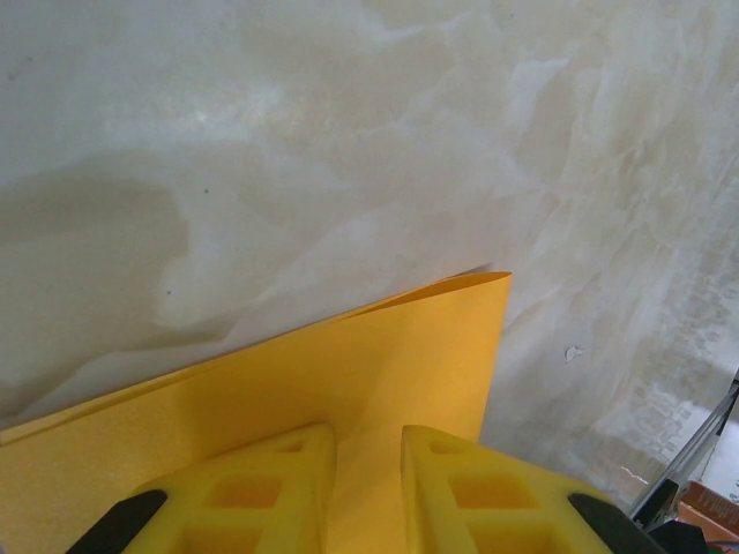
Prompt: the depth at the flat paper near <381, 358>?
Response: 9.3 cm

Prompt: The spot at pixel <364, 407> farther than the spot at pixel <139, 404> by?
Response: 3.2 cm

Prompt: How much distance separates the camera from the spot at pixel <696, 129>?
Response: 16.9 cm

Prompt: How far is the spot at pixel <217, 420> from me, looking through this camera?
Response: 7.3 cm

